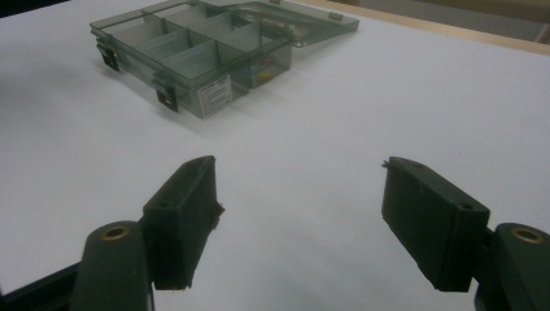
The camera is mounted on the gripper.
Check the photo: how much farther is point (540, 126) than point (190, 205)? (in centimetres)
16.9
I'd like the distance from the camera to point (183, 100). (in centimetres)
25.4
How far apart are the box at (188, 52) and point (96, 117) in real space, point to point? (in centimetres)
10.7
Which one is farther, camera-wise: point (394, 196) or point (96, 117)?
point (96, 117)
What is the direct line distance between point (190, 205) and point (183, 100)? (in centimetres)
20.0
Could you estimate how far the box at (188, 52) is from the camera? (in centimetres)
26.6
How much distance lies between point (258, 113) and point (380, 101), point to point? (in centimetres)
11.8
